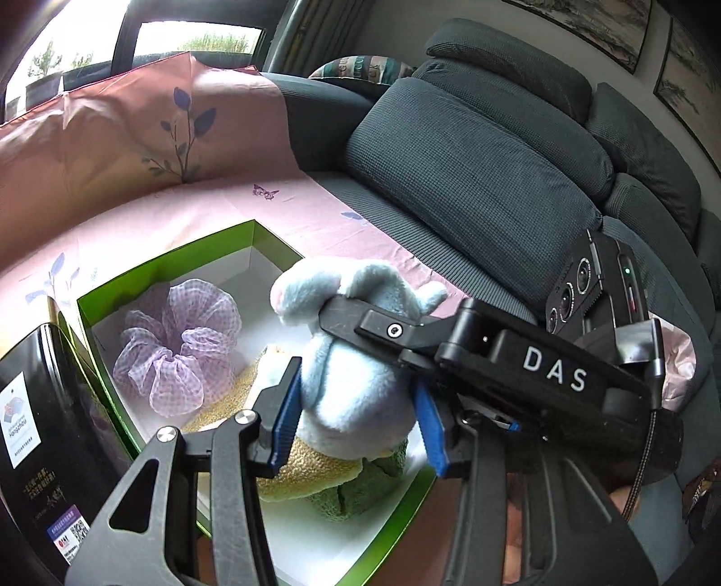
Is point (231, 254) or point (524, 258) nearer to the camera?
point (231, 254)

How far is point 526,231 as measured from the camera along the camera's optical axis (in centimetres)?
50.2

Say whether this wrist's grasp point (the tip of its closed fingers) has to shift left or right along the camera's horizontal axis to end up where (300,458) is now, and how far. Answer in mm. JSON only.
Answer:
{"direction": "left", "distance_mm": 30}

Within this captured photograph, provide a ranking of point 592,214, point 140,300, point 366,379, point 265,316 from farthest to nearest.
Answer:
1. point 592,214
2. point 265,316
3. point 140,300
4. point 366,379

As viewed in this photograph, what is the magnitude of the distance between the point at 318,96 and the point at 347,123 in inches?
4.47

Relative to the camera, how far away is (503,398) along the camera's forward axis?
0.228 ft

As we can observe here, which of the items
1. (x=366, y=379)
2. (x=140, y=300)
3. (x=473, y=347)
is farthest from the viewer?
(x=140, y=300)

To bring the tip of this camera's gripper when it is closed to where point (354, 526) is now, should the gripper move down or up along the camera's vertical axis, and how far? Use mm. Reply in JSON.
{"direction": "down", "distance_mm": 135}

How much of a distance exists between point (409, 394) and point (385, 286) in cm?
4.7

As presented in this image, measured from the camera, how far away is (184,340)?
0.18 metres

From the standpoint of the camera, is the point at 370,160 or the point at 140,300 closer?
the point at 140,300

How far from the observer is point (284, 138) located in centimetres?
50.9

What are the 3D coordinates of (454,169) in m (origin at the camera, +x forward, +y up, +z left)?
(0.545, 0.281, -0.209)

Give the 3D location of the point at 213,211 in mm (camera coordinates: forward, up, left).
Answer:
(357, 125, 220)

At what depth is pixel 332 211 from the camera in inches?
19.23

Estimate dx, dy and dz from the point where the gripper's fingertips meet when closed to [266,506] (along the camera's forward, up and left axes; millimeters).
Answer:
(16, -116, 67)

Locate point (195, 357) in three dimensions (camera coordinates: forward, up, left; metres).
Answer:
(0.177, -0.046, 0.123)

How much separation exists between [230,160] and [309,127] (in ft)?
0.72

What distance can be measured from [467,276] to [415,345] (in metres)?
0.48

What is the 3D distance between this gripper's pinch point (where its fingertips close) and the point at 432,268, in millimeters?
385

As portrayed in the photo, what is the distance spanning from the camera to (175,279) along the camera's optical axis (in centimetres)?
20.8

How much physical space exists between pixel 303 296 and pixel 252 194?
39.7cm

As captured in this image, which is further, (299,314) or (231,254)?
(231,254)

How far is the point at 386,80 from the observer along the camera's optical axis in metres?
0.68

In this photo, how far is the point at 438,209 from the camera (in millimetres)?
568

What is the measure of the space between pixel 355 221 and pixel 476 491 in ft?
1.56

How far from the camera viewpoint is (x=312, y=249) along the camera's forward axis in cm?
38.6
